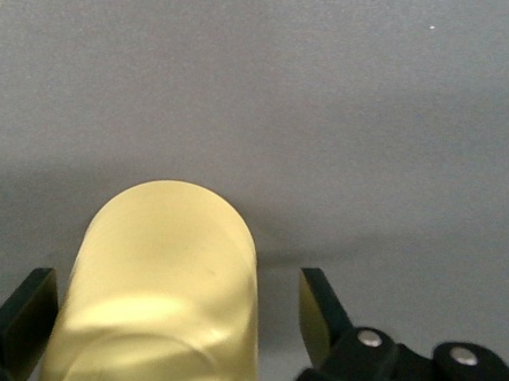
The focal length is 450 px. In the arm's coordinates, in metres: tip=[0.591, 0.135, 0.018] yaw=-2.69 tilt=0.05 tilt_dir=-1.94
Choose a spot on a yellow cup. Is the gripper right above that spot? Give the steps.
Yellow cup: pixel (168, 266)
Going straight down, the gripper lands at: (169, 291)
Error right in the picture ≈ 0.001 m
Error up in the picture ≈ 0.025 m
Picture right, in the arm's axes = (cos(yaw), sin(yaw)) = (cos(-2.69), sin(-2.69)) = (-0.900, -0.436)
Picture up, in the arm's axes = (-sin(yaw), cos(yaw)) = (0.436, -0.900)
Move = error right × picture right + error up × picture up = 0.001 × (-0.900, -0.436) + 0.025 × (0.436, -0.900) = (0.010, -0.023) m
New position = tip + move = (0.591, 0.135) + (0.010, -0.023) = (0.601, 0.112) m
Distance to move = √(0.010² + (-0.023)²) = 0.025 m
Lined up (within 0.02 m)? 0.025 ≥ 0.02, so no
